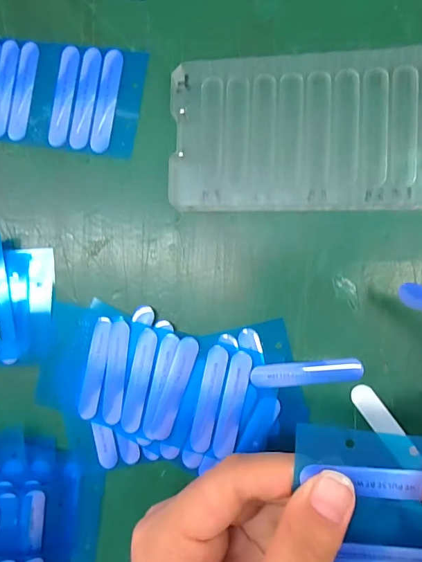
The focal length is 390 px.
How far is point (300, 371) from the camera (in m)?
0.179
